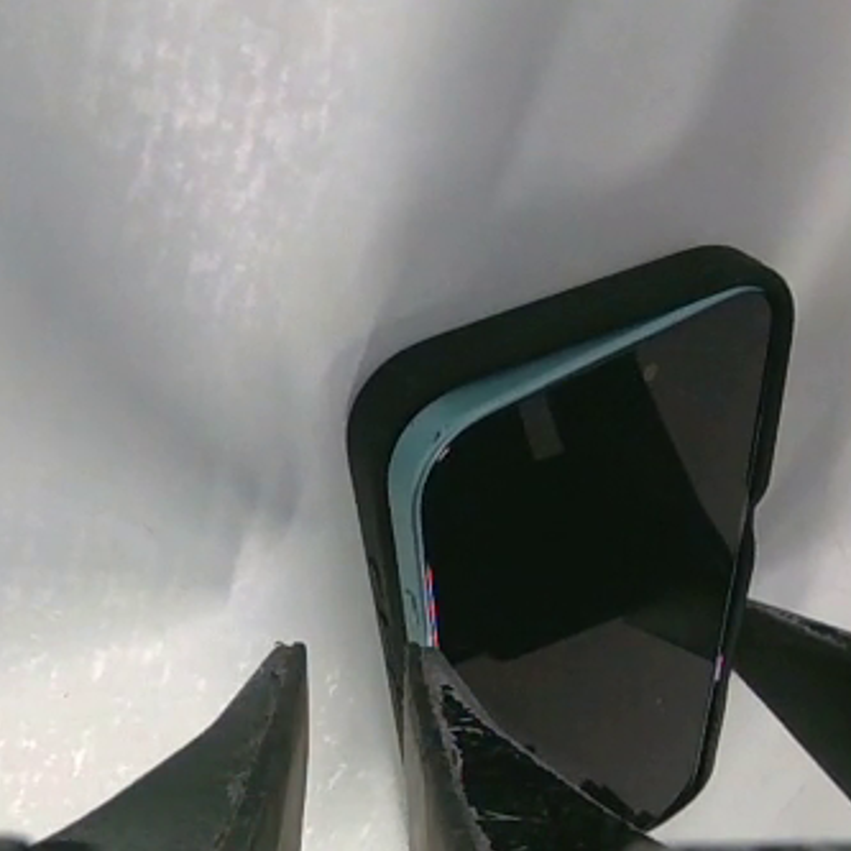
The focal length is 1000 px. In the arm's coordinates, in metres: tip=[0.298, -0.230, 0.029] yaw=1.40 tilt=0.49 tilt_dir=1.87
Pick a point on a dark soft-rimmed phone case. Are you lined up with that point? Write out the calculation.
Dark soft-rimmed phone case: at (640, 295)
Spot straight below the gripper: (300, 590)
Error right in the image ≈ 0.053 m
Error up in the image ≈ 0.045 m
Image right, in the arm's axes = (cos(yaw), sin(yaw)) = (cos(1.40), sin(1.40)) = (0.170, 0.985)
Image up, in the arm's axes = (-sin(yaw), cos(yaw)) = (-0.985, 0.170)
Move = error right × image right + error up × image up = 0.053 × (0.170, 0.985) + 0.045 × (-0.985, 0.170) = (-0.035, 0.060) m
New position = tip + move = (0.298, -0.230) + (-0.035, 0.060) = (0.263, -0.170) m
Length of the move = √((-0.035)² + 0.060²) = 0.069 m
Lined up (within 0.02 m)? 0.069 ≥ 0.02, so no
